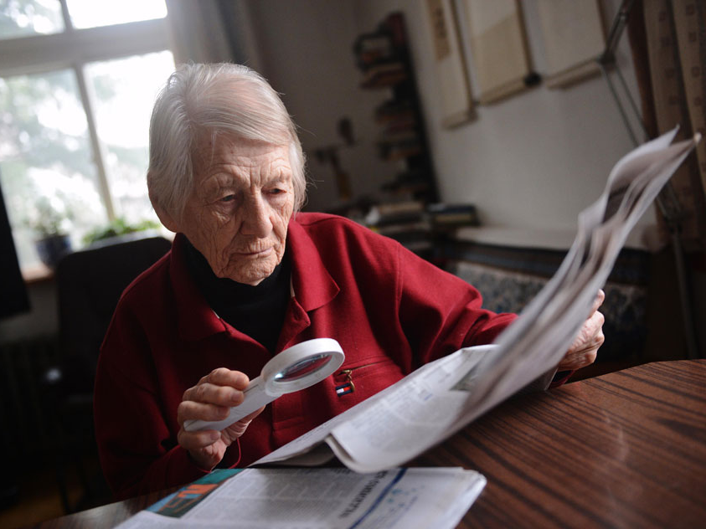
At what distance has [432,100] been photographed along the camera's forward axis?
3.21 metres

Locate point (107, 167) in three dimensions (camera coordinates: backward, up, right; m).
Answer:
(-3.86, 0.65, -1.65)

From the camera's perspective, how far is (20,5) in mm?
3689

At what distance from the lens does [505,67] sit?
223 centimetres

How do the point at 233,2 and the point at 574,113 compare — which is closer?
the point at 574,113

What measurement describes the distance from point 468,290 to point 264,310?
1.28ft

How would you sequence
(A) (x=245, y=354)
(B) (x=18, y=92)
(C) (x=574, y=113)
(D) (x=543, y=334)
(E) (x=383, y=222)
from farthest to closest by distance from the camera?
(B) (x=18, y=92)
(E) (x=383, y=222)
(C) (x=574, y=113)
(A) (x=245, y=354)
(D) (x=543, y=334)

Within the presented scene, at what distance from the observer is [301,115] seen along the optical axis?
402 centimetres

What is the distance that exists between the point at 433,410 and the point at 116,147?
12.4ft

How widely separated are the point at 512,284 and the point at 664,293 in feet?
2.00

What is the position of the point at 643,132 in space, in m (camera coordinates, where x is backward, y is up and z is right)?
(-1.55, 0.36, 0.79)

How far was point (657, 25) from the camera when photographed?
4.38 ft

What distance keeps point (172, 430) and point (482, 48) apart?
201cm

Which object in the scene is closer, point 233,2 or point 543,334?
point 543,334

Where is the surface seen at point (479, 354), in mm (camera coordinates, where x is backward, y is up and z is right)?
(-737, -117, 164)

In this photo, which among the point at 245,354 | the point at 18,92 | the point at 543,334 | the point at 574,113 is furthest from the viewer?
the point at 18,92

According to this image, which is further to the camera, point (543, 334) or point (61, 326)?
point (61, 326)

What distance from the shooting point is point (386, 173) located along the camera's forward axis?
4.13 m

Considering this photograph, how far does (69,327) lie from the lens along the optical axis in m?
2.11

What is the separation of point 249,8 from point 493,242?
99.5 inches

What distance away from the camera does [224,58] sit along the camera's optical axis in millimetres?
3749

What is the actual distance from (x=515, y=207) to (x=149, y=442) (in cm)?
195

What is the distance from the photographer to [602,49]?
1607mm
